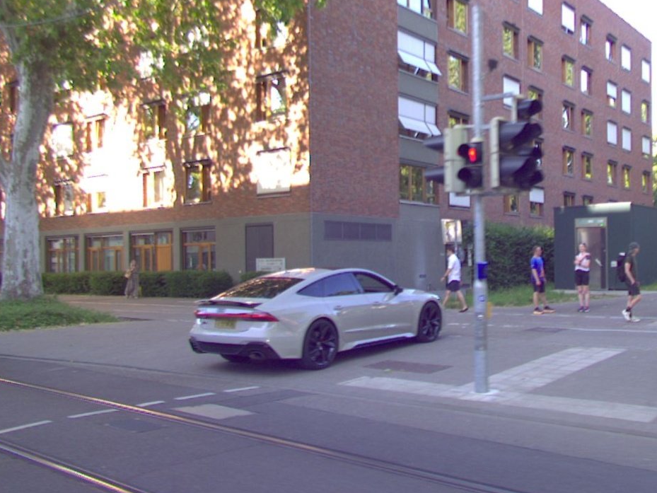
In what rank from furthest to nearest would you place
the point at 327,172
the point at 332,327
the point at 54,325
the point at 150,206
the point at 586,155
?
the point at 586,155
the point at 150,206
the point at 327,172
the point at 54,325
the point at 332,327

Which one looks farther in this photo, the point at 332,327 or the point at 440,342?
the point at 440,342

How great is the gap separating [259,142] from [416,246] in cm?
886

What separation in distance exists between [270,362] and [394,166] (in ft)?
77.3

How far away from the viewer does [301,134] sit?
2868cm

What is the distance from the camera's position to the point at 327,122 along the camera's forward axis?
29.2m

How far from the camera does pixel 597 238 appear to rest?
22.7m

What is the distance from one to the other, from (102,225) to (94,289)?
14.9 ft

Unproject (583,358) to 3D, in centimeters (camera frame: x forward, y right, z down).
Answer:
(1038, 390, 167)

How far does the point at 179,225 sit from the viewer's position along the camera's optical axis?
34.0m

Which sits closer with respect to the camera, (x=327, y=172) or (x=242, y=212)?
(x=327, y=172)

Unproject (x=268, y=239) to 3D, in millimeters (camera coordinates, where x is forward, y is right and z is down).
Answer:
(30041, -2422, -291)

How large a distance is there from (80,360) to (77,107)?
2988cm

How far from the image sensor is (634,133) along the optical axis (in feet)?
187

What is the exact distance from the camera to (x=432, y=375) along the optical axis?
978cm

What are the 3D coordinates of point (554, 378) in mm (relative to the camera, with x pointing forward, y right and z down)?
(8884, 2941, 1681)

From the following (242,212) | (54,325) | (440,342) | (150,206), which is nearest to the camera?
(440,342)

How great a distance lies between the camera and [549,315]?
1736 cm

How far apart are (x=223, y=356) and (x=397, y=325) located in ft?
10.2

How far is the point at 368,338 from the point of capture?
11.2 meters

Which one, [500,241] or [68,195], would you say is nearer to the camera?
[500,241]

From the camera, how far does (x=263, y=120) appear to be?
30.7m

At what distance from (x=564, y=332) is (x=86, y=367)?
8886 millimetres
